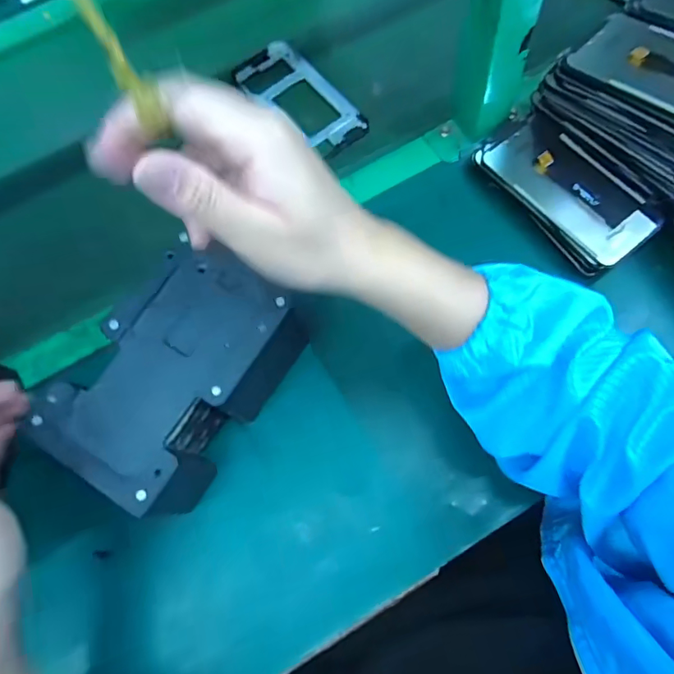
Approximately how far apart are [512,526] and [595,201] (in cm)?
32.3

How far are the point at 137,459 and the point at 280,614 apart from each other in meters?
0.160

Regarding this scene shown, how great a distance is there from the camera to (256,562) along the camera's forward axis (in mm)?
388

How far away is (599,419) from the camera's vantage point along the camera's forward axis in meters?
0.284

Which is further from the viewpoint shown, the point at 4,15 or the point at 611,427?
the point at 4,15

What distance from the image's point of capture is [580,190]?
42.9cm

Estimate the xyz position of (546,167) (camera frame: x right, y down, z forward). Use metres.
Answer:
(0.192, -0.153, 0.440)

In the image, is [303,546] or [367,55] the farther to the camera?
[367,55]

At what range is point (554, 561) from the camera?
13.78 inches

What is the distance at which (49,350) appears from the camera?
1.546ft

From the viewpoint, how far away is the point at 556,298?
0.277 metres

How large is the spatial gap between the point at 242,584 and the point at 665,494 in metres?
0.304

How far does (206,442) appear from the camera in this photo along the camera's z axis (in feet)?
1.356

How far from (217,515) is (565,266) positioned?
14.83 inches

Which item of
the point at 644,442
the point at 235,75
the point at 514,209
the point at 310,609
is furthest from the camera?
the point at 235,75

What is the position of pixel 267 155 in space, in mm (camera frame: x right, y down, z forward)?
(-30, -80, 224)

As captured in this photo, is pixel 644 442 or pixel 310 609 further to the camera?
pixel 310 609

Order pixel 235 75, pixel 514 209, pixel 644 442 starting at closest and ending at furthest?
pixel 644 442
pixel 514 209
pixel 235 75

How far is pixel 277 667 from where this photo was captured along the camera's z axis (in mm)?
360

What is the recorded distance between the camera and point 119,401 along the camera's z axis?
1.172ft

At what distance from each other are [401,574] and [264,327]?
21.5cm

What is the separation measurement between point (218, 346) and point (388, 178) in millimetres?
251

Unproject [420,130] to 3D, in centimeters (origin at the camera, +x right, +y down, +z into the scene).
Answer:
(8.7, -21.1, 50.7)
